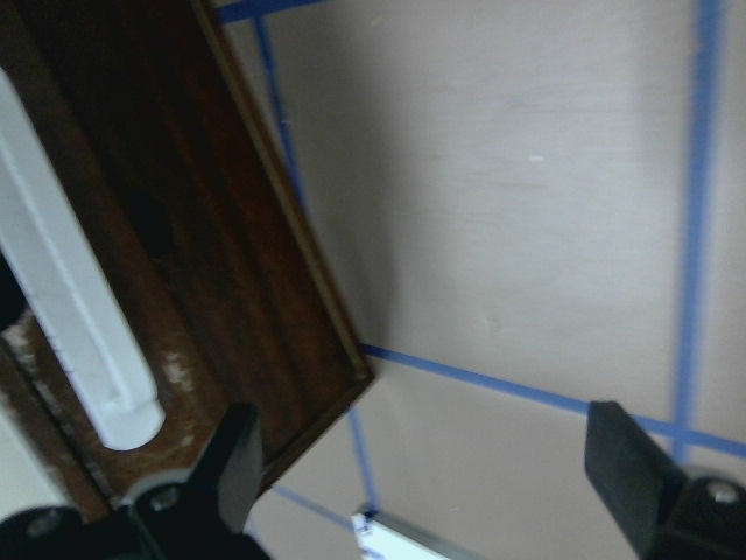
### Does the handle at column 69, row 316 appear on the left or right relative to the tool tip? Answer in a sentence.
To reach the handle at column 69, row 316, the hand has to go left.

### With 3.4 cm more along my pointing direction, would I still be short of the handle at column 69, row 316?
yes

